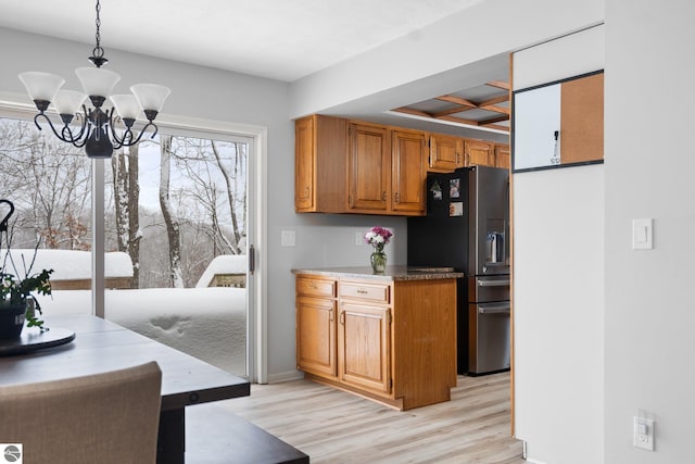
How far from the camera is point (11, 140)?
3520 millimetres

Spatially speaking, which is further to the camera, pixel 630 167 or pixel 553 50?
pixel 553 50

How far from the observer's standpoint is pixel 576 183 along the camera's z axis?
2.63 meters

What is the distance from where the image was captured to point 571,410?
8.66 feet

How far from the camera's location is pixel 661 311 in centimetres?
219

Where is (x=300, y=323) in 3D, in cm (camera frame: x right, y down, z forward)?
(-39, 75, 456)

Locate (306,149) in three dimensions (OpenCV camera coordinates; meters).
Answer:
(-0.33, -0.66, 4.46)

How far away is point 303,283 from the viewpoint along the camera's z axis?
14.8ft

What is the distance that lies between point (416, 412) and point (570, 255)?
1.61 metres

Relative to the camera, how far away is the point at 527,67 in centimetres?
285

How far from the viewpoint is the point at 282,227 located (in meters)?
4.53

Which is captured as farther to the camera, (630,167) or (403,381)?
(403,381)

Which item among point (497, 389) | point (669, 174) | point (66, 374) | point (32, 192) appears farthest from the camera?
point (497, 389)

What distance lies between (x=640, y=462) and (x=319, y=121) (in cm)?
313

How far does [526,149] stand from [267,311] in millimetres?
2456

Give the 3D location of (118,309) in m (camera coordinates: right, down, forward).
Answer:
(-1.59, 0.54, 3.87)

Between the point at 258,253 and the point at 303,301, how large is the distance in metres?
0.53

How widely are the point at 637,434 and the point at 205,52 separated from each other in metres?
3.36

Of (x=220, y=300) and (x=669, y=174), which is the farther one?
(x=220, y=300)

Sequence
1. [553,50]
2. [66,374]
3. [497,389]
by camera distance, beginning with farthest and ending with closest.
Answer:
[497,389], [553,50], [66,374]

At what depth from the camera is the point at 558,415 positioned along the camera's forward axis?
2.70 metres

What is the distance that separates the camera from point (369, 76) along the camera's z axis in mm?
3779

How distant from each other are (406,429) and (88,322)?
6.19 ft
